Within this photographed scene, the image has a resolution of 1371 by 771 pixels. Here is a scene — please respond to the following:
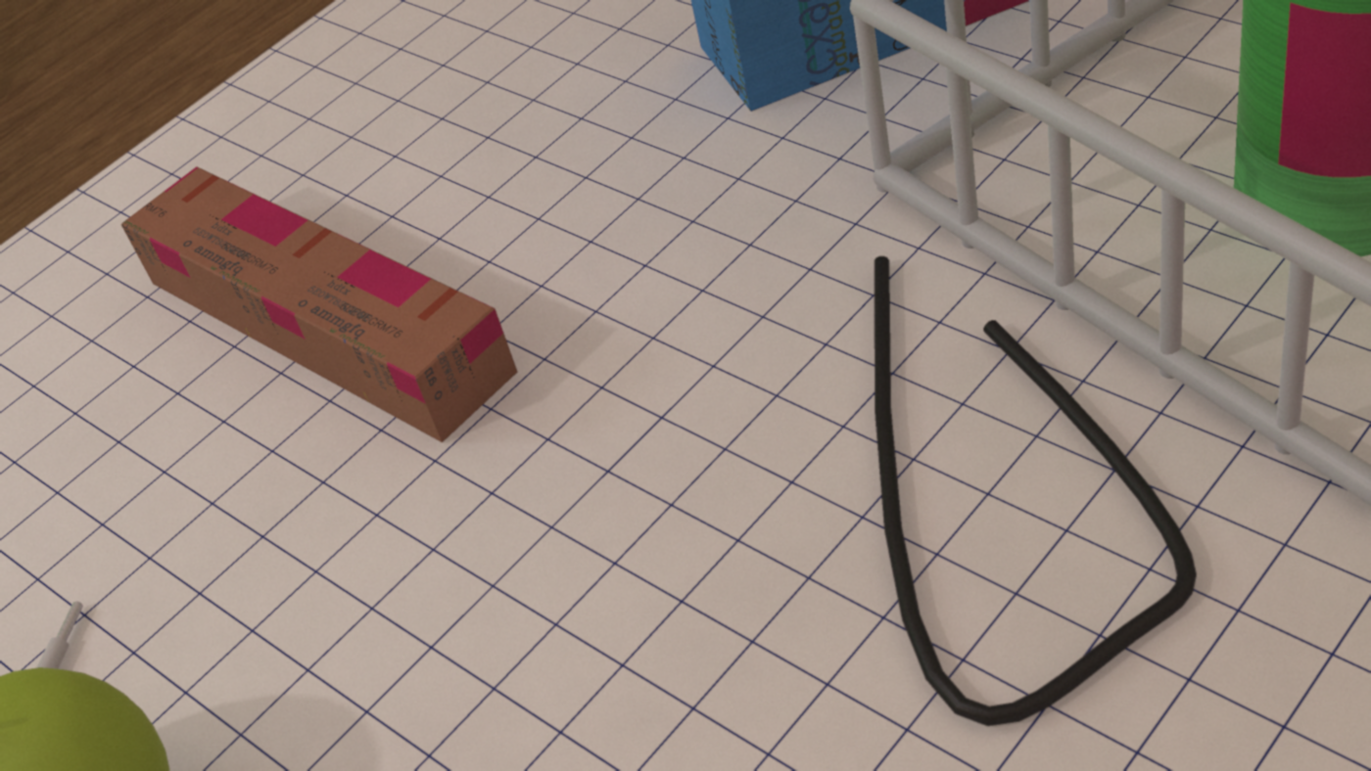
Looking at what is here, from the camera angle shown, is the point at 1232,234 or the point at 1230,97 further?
the point at 1230,97

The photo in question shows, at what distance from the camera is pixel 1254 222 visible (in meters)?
0.551

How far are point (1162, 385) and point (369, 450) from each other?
305 millimetres

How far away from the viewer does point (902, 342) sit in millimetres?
679

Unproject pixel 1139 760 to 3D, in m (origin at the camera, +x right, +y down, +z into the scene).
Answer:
(0.139, 0.115, 0.536)

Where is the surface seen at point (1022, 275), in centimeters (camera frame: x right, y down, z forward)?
(13.1, -4.3, 68.1)

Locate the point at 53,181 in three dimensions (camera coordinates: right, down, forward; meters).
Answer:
(-0.810, -0.262, 2.243)

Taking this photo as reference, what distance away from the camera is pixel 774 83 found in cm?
79.4

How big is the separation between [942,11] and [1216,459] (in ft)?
0.932

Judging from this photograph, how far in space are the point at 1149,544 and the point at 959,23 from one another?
0.241 metres

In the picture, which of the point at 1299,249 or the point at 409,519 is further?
the point at 409,519

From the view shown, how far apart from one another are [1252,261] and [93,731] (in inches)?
17.75

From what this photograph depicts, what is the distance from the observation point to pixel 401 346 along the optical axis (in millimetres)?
674

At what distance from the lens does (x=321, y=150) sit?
840mm

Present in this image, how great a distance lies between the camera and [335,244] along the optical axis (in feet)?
2.382

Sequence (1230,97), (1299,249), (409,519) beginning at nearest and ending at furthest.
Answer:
(1299,249), (409,519), (1230,97)

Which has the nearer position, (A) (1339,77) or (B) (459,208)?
(A) (1339,77)

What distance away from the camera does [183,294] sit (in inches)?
30.39

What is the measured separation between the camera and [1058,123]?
60.7 centimetres

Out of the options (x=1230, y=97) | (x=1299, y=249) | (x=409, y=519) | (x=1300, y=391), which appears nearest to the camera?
(x=1299, y=249)

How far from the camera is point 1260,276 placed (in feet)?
2.195

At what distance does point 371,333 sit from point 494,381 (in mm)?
52

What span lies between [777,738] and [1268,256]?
27.8cm
